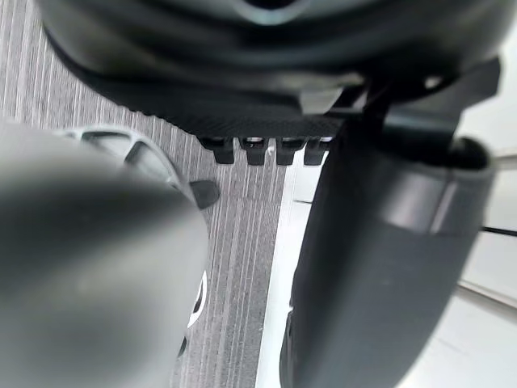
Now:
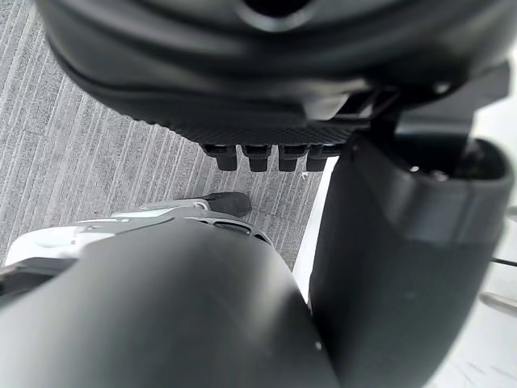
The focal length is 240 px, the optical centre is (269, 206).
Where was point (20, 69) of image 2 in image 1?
out of view
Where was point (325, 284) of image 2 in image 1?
on the gripper
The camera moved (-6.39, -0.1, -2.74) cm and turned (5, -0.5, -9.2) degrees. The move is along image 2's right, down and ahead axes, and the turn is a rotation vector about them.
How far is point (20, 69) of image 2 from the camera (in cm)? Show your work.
In image 1: out of view, so can't triangulate
Depth by eye ≈ 54.1 cm
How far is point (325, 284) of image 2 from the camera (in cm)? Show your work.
In image 1: it moves with the camera, so can't triangulate
Depth by eye ≈ 7.4 cm
